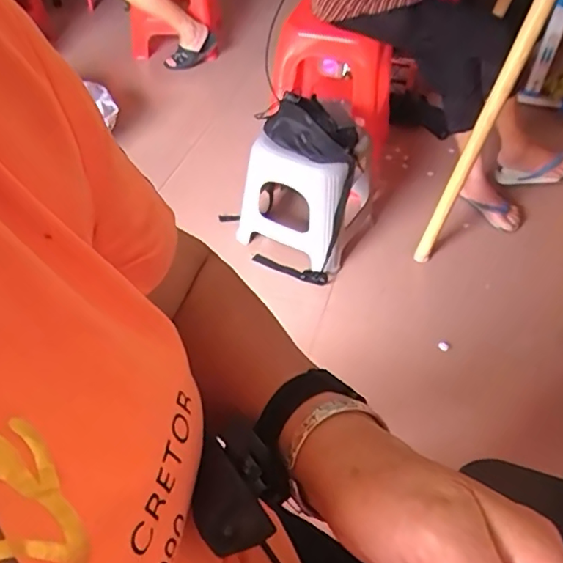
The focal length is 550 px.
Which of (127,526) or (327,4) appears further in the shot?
(327,4)

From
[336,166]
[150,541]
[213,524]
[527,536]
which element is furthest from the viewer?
[336,166]

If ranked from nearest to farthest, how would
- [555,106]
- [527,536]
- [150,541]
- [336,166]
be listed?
[527,536], [150,541], [336,166], [555,106]

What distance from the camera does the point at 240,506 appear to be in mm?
236

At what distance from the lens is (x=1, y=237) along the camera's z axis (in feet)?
0.64

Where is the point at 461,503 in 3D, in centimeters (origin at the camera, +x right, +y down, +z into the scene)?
(6.2, 7.7, 19.2)

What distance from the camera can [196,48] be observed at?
2163 mm

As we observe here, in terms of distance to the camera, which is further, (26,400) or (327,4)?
(327,4)

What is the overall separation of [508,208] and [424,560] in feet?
5.49

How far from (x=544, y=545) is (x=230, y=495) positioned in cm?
12.2

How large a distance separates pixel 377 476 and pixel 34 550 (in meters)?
0.12

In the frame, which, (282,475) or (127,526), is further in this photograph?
(282,475)

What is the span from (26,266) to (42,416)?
53mm

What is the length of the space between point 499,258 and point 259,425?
158.8cm

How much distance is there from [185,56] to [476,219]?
1.28 meters

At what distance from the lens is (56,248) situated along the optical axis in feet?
0.70

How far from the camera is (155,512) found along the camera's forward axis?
214 millimetres

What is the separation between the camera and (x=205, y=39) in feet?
7.07

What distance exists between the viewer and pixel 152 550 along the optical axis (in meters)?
0.21

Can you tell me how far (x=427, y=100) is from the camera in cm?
197.9

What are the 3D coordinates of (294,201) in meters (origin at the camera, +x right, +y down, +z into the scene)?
(0.038, -0.240, 1.661)

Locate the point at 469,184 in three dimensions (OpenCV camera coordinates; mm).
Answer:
(573, -296, 1690)

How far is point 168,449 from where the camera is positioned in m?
0.23
